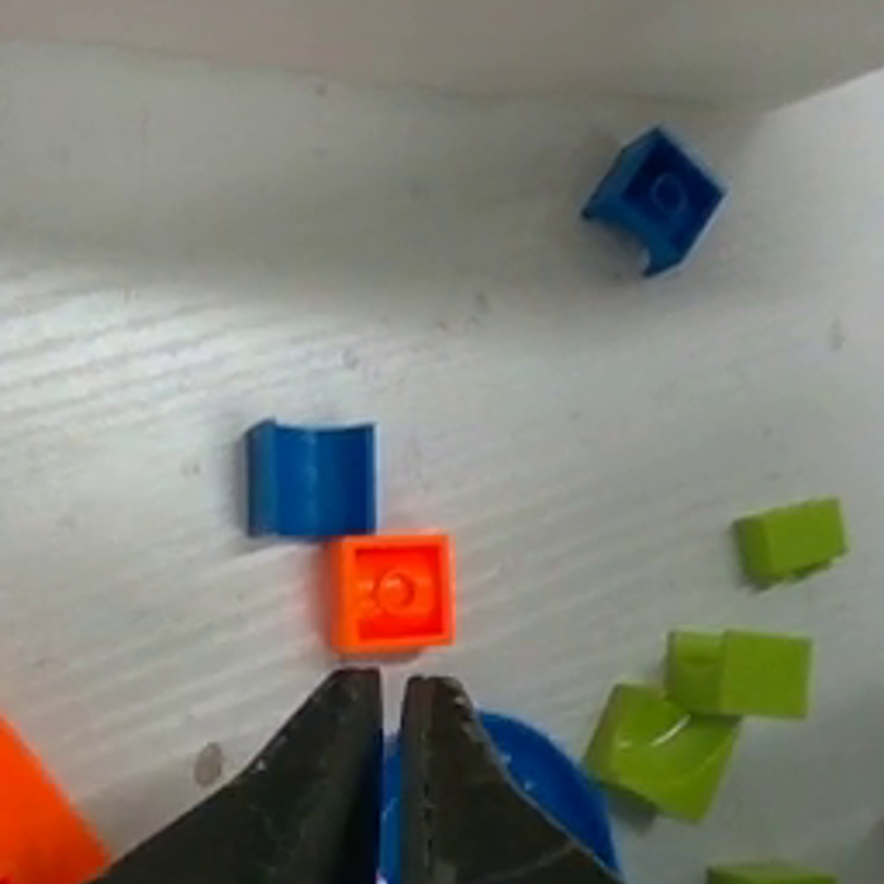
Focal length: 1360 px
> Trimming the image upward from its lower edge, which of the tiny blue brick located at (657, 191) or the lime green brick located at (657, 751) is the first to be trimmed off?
the lime green brick
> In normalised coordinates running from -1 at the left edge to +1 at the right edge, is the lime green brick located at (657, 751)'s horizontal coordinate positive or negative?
positive
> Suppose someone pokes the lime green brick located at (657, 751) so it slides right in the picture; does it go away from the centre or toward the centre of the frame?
away from the centre
